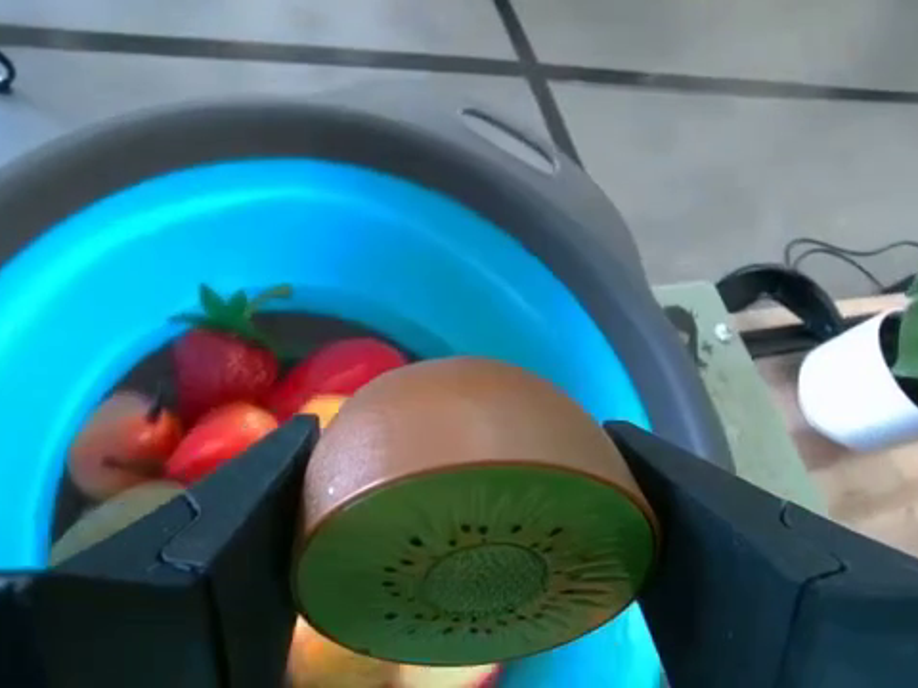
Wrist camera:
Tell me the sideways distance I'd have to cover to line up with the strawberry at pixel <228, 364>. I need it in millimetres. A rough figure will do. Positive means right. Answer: -62
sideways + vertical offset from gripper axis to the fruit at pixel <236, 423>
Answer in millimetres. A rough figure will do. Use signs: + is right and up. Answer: [-56, -21]
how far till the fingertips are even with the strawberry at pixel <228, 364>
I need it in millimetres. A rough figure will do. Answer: 75
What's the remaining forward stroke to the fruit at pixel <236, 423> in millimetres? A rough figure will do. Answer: 55
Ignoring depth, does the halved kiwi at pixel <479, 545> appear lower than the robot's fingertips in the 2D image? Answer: yes
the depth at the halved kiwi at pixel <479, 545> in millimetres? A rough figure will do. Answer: 78
